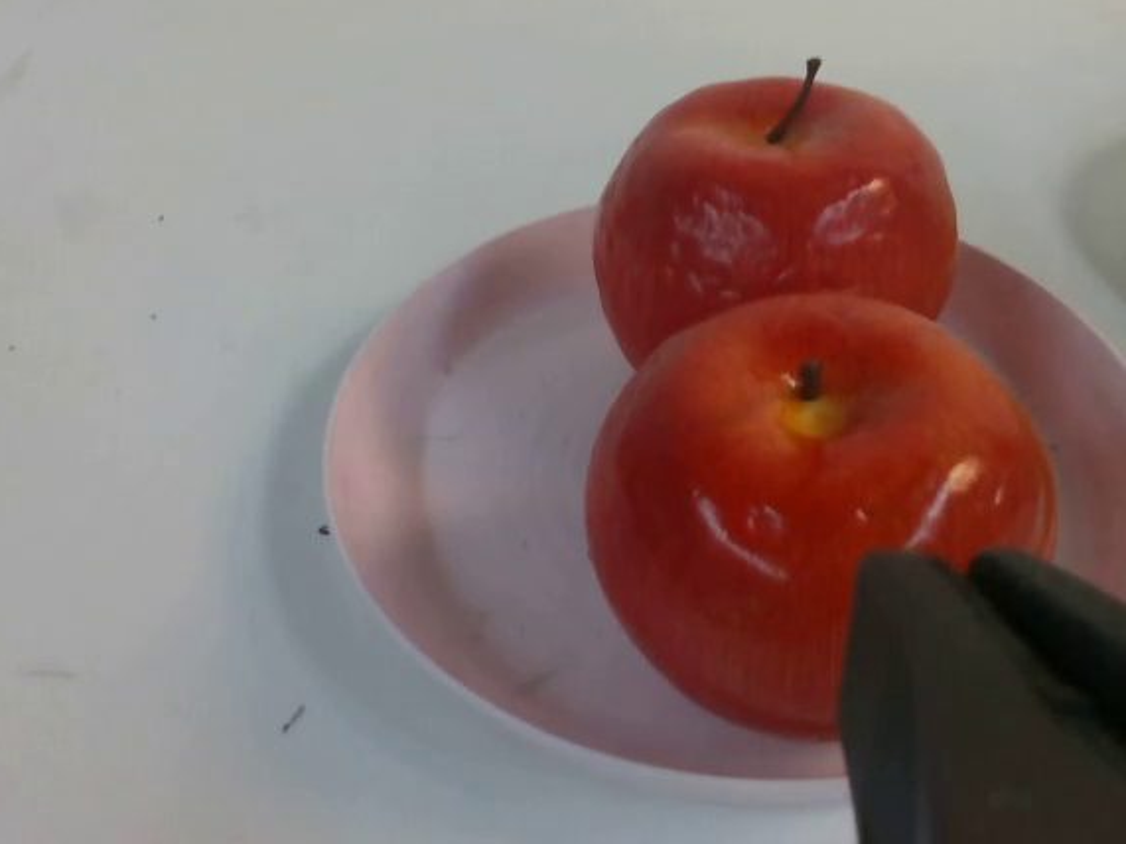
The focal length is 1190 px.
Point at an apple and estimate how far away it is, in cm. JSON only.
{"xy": [807, 430], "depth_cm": 20.1}
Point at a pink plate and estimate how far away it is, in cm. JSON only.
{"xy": [470, 405], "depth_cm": 31.0}
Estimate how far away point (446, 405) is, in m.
0.310
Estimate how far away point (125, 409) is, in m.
0.328
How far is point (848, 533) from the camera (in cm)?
18.8
